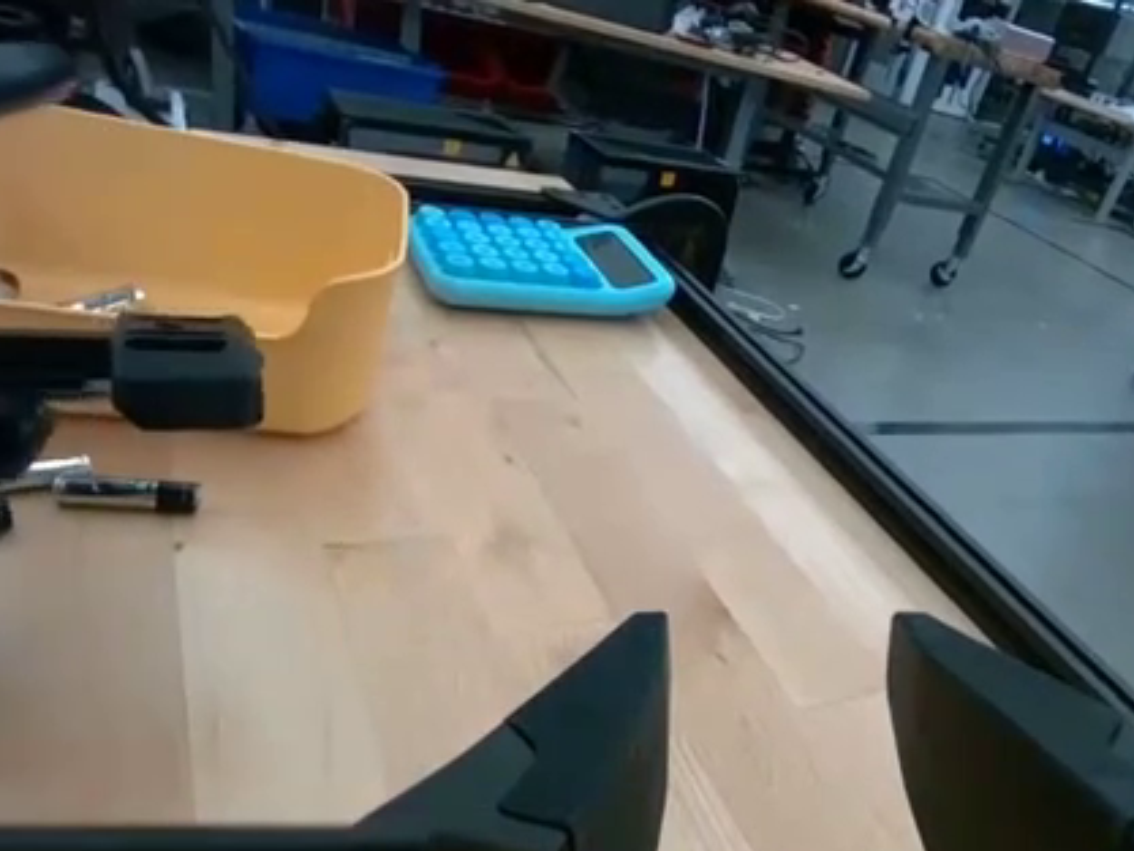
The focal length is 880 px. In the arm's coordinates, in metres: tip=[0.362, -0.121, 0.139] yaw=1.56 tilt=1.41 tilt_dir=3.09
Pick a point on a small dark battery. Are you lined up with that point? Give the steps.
Small dark battery: pixel (82, 490)
Where the gripper would land if it went straight down: below the image
Error right in the image ≈ -0.199 m
Error up in the image ≈ 0.178 m
Image right, in the arm's axes = (cos(yaw), sin(yaw)) = (cos(1.56), sin(1.56)) = (0.011, 1.000)
Image up, in the arm's axes = (-sin(yaw), cos(yaw)) = (-1.000, 0.011)
Move = error right * image right + error up * image up = -0.199 * (0.011, 1.000) + 0.178 * (-1.000, 0.011) = (-0.180, -0.197) m
Target = tip + move = (0.362, -0.121) + (-0.180, -0.197) = (0.182, -0.318) m
Distance to move = sqrt((-0.180)^2 + (-0.197)^2) = 0.267 m
Lined up (within 0.02 m)? 0.267 >= 0.02, so no
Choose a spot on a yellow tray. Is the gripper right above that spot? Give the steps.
Yellow tray: pixel (246, 229)
Where the gripper would land if it went straight down: below the image
Error right in the image ≈ -0.222 m
Error up in the image ≈ 0.362 m
Image right, in the arm's axes = (cos(yaw), sin(yaw)) = (cos(1.56), sin(1.56)) = (0.011, 1.000)
Image up, in the arm's axes = (-sin(yaw), cos(yaw)) = (-1.000, 0.011)
Move = error right * image right + error up * image up = -0.222 * (0.011, 1.000) + 0.362 * (-1.000, 0.011) = (-0.364, -0.218) m
Target = tip + move = (0.362, -0.121) + (-0.364, -0.218) = (-0.002, -0.339) m
Distance to move = sqrt((-0.364)^2 + (-0.218)^2) = 0.424 m
Lined up (within 0.02 m)? 0.424 >= 0.02, so no
